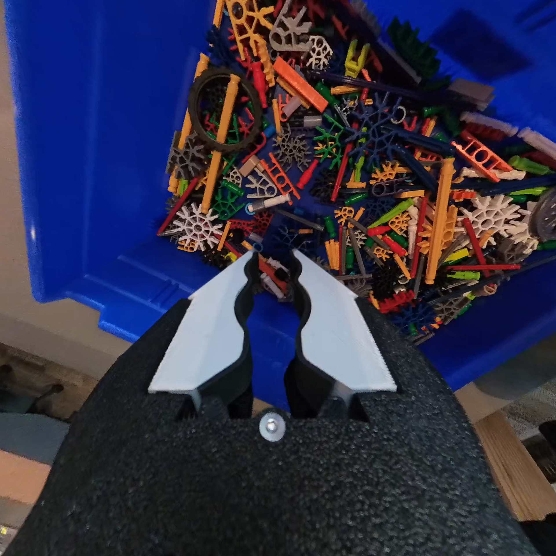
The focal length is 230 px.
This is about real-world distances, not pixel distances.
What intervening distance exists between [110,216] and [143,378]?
116 millimetres

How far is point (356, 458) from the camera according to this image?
0.047 metres

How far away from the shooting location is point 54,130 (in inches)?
3.56

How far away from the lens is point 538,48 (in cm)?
9.3

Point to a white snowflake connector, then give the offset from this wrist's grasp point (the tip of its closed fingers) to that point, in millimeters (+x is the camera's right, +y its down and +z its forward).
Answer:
[197, 228], offset (-66, -24, 38)

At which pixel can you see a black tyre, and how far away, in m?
(195,107), 0.139 m

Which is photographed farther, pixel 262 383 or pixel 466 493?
pixel 262 383

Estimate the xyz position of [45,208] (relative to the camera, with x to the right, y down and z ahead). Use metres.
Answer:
(-0.102, -0.031, 0.102)

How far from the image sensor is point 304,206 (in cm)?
18.1

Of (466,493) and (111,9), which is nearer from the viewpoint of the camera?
(466,493)

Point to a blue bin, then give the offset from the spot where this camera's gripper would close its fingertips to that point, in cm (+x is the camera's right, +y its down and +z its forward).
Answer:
[90, 150], offset (-8.7, -4.3, -4.4)

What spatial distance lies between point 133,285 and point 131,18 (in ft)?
0.430

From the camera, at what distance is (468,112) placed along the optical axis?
0.137 m

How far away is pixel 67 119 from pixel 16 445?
39.2 cm

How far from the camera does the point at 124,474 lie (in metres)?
0.044

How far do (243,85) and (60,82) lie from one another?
0.300 ft

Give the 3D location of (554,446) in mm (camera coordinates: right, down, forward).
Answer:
(267, 163, 226)

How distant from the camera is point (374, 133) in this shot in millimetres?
139

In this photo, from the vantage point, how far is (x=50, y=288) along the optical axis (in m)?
0.126
